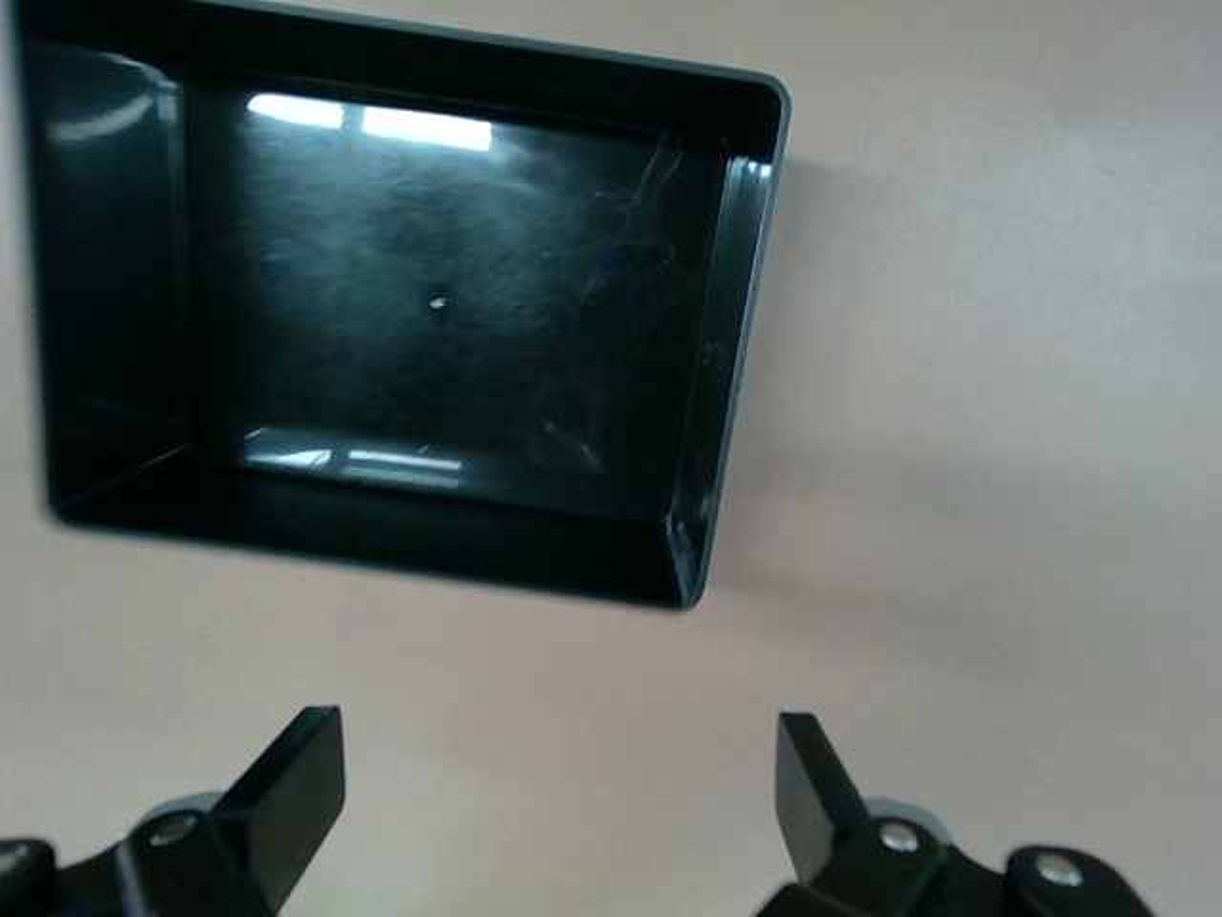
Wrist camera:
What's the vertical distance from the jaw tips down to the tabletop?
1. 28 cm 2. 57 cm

1. 28 cm

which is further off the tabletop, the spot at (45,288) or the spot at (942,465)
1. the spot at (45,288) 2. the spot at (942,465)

1. the spot at (45,288)

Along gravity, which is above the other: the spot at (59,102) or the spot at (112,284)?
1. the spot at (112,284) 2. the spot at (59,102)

2. the spot at (59,102)

